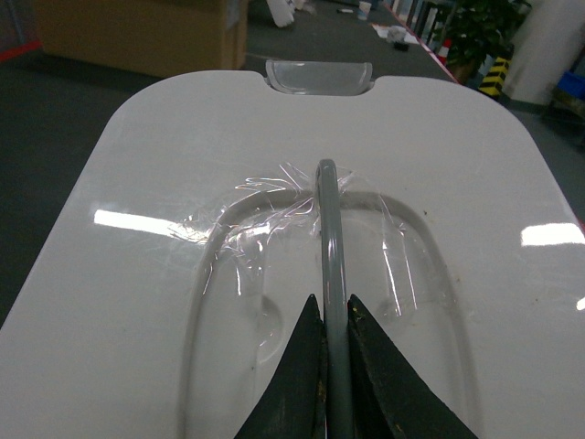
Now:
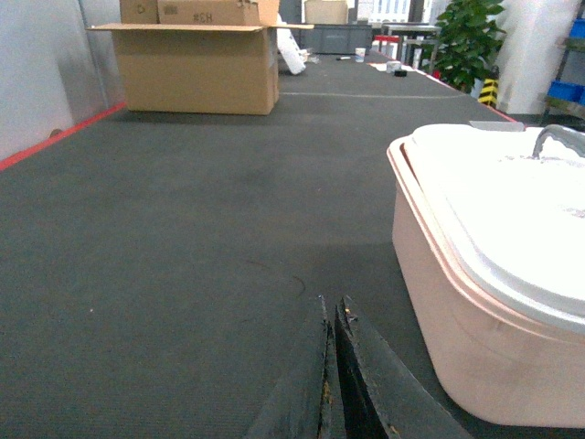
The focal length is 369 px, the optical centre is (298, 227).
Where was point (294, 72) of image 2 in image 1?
[279, 25]
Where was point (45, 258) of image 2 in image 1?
out of view
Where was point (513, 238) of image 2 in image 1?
out of view
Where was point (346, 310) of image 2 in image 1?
on the gripper
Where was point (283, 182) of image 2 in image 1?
hidden
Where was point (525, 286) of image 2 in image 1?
out of view
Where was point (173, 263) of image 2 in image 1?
out of view
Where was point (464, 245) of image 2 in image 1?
out of view
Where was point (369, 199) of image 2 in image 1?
hidden
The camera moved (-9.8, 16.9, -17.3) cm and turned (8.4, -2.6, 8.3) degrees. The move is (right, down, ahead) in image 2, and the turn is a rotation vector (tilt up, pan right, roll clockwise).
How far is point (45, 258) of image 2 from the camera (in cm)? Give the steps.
In image 1: out of view, so can't triangulate
Depth ≈ 49.3 cm
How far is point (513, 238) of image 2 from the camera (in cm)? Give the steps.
In image 1: out of view, so can't triangulate
Depth ≈ 24.6 cm
